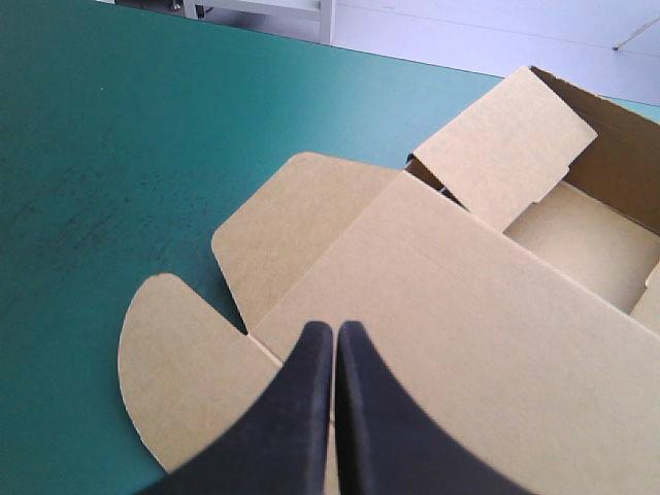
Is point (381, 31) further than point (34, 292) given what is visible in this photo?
Yes

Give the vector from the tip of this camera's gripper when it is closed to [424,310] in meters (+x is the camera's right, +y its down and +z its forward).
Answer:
(0.061, 0.025, 0.208)

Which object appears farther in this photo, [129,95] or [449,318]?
[129,95]

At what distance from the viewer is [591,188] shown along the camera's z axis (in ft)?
1.756

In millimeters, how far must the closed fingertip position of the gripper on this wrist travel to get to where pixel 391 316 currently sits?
216

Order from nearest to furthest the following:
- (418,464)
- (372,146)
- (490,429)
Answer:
(418,464) < (490,429) < (372,146)

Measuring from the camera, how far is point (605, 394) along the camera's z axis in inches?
11.54

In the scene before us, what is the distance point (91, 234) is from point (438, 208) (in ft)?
1.046

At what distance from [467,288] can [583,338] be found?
0.072 meters

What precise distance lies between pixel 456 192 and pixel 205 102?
1.155 ft

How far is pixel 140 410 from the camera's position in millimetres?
366

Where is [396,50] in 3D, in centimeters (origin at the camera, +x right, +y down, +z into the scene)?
(25.8, -65.9, 194.3)

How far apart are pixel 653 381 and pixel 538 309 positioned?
7.1 cm

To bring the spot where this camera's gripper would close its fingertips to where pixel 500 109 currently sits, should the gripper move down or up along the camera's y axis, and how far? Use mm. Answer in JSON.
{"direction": "up", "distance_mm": 129}

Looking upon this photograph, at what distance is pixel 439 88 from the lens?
2.142ft

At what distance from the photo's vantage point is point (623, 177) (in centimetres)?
50.3

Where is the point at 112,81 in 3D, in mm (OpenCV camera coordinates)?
(-262, -172, 625)

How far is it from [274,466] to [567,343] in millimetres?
291

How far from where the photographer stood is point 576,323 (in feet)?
1.038

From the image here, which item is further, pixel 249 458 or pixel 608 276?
pixel 608 276

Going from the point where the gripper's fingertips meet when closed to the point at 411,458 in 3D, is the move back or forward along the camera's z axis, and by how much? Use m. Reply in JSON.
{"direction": "back", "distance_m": 0.055}

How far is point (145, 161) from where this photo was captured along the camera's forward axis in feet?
1.772

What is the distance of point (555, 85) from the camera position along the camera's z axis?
1.576ft

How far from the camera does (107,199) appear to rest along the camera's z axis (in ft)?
1.653

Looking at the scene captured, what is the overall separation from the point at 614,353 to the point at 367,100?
1.363 ft

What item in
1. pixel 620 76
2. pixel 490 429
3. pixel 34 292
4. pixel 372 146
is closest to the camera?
pixel 490 429

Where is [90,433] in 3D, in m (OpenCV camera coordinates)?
(-0.168, 0.148, 0.363)
